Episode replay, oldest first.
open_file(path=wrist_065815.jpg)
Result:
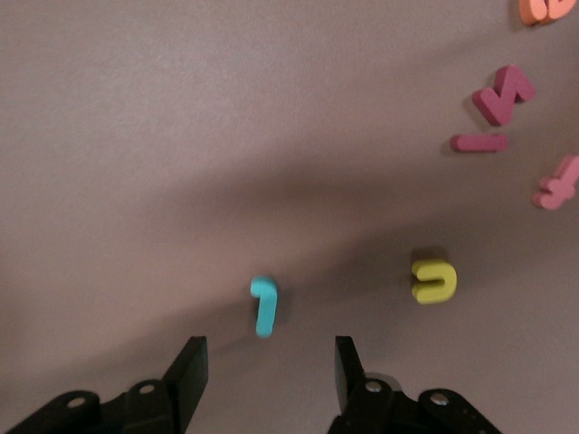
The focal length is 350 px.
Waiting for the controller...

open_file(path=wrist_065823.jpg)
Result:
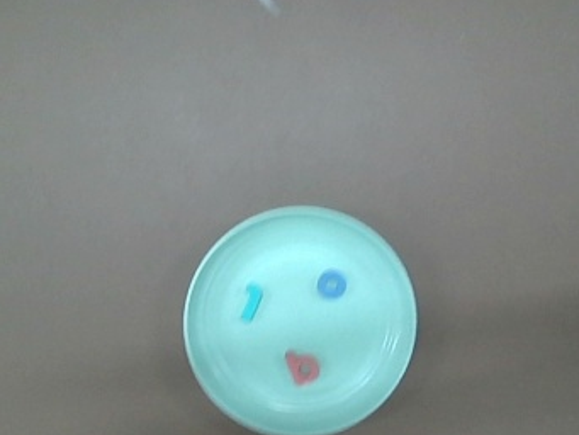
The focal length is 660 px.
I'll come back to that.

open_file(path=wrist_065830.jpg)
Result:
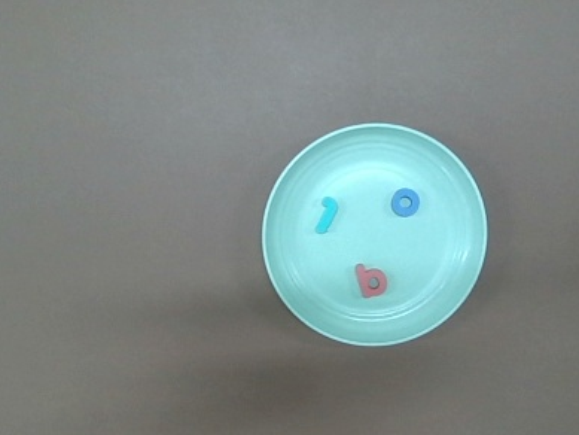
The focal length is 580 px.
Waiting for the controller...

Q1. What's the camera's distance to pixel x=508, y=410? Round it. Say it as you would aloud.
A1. Fifty-four centimetres.

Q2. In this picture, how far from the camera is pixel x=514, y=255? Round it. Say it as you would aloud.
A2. Fifty-three centimetres.

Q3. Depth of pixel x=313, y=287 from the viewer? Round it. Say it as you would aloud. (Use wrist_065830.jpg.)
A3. Fifty-two centimetres.

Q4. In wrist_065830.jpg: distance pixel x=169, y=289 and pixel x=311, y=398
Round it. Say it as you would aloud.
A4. Seventeen centimetres.

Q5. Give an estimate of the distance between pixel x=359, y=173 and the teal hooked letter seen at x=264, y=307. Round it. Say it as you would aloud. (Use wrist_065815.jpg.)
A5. Nine centimetres.

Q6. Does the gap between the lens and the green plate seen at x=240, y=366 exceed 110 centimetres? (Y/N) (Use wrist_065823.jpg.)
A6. N.

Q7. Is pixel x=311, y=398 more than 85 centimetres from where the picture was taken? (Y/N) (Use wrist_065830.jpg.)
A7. N.

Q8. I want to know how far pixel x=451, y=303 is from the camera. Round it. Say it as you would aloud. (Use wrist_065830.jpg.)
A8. Fifty-one centimetres.

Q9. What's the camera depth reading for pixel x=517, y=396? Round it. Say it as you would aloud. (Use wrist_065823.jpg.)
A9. Fifty-eight centimetres.

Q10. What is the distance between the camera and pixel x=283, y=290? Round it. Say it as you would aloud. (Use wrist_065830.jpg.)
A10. Fifty-one centimetres.

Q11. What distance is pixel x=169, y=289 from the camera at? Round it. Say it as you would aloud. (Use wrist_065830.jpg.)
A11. Fifty-four centimetres.

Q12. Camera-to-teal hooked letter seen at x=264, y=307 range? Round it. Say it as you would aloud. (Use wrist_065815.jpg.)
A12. Nineteen centimetres.

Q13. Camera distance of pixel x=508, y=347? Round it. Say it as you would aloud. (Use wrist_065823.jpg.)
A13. Fifty-eight centimetres.

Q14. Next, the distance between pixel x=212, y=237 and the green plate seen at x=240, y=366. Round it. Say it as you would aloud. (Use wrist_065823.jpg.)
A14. Eleven centimetres.

